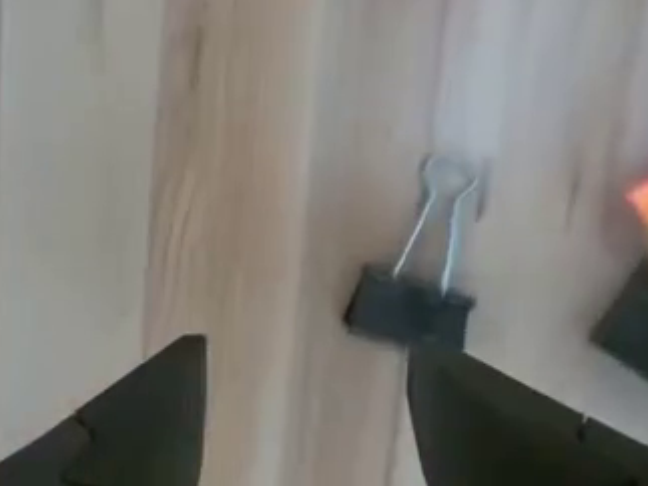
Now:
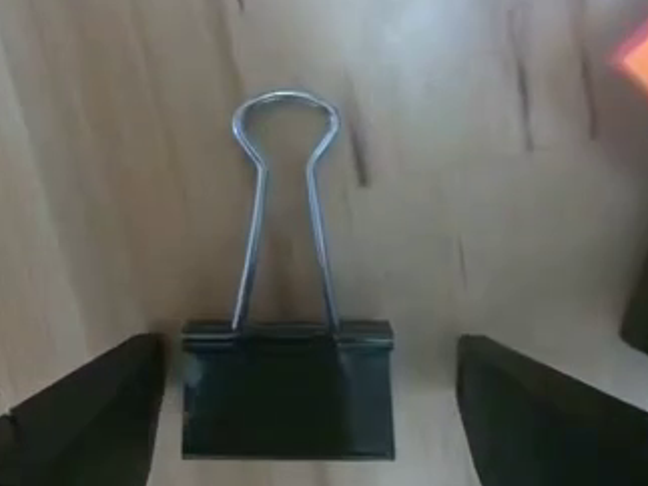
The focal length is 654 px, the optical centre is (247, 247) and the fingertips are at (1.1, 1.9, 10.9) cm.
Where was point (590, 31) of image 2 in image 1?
[615, 174]
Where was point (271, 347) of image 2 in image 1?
[407, 289]
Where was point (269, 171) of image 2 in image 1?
[434, 199]
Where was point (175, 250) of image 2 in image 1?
[371, 224]
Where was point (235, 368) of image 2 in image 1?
[393, 289]
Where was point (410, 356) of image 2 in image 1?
[478, 320]
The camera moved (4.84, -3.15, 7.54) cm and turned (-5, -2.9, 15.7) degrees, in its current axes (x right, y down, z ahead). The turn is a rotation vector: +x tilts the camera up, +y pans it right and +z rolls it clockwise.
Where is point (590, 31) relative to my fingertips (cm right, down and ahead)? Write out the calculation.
Same point in image 1: (615, 174)
Lens distortion: small, but the parallax is too slight for a reliable depth
Estimated depth ≈ 9.1 cm
Right of the camera = (x - centre x) * depth / focal length = (590 - 247) * 9.1 / 654 = 4.8 cm
Down from the camera = (y - centre y) * depth / focal length = (31 - 247) * 9.1 / 654 = -3.0 cm
From the fingertips = (right, down, depth) - fingertips = (4.8, -3.0, 9.1) - (1.1, 1.9, 10.9) = (3.7, -4.9, -1.8) cm
Between the fingers? no
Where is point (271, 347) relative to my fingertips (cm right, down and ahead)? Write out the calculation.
Same point in image 1: (407, 289)
Lens distortion: small
With the camera's turn undone = (407, 289) rotated by (5, 2.9, -15.7) degrees = (440, 183)
Parallax in x = 440 - 271 = 169 px
Pixels from centre = 440 - 247 = 193 px
Depth = (focal length * move right - pixels from centre * move ahead) / parallax = (654 * 4.84 - 193 * 7.54) / 169 = (3165.36 - 1455.22) / 169 = 1710.14 / 169 = 10.1 cm
Right of the camera = (x - centre x) * depth / focal length = (271 - 247) * 10.1 / 654 = 0.4 cm
Down from the camera = (y - centre y) * depth / focal length = (347 - 247) * 10.1 / 654 = 1.5 cm
From the fingertips = (right, down, depth) - fingertips = (0.4, 1.5, 10.1) - (1.1, 1.9, 10.9) = (-0.7, -0.4, -0.8) cm
Between the fingers? yes
